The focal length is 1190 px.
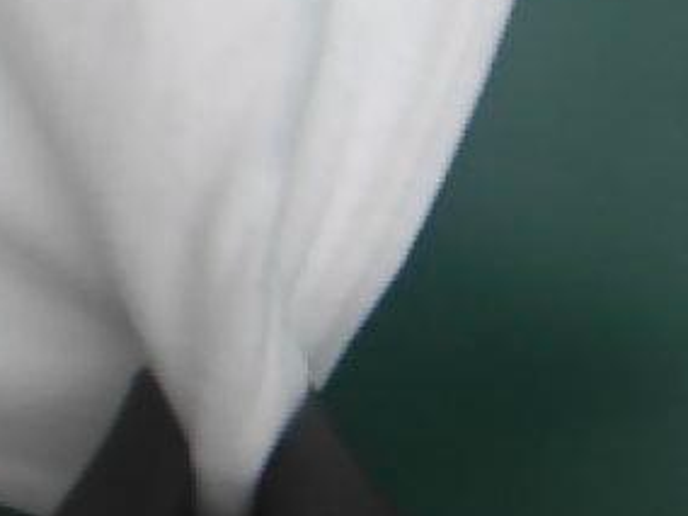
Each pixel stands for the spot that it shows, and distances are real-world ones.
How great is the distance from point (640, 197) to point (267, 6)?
55mm

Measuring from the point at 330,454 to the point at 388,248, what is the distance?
0.153 ft

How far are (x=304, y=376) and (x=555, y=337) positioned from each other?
0.055 metres

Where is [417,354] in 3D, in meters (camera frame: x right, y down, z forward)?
(0.009, 0.012, 0.160)

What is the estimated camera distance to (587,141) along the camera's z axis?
0.157 meters

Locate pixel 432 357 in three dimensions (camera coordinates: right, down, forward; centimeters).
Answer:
(1.1, 1.3, 16.0)

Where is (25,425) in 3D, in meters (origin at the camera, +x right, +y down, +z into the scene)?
(-0.039, 0.021, 0.146)

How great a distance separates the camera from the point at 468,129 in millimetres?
156

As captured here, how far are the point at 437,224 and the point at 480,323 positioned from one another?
0.046 feet

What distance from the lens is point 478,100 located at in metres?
0.155

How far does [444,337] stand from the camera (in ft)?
0.525

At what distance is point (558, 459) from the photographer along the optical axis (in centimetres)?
16.3

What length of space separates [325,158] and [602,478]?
5.8 centimetres

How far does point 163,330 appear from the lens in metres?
0.124

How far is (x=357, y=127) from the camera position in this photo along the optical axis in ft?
0.460

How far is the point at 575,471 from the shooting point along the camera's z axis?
0.535 feet

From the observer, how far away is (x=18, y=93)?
0.142 m

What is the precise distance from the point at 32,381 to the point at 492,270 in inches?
2.37
